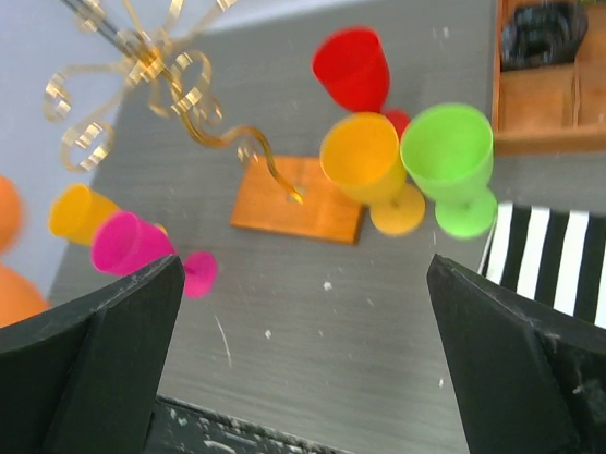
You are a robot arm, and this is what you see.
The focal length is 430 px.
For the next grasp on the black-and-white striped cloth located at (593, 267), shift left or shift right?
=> Right.
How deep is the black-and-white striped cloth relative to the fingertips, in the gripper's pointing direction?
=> 16.2 cm.
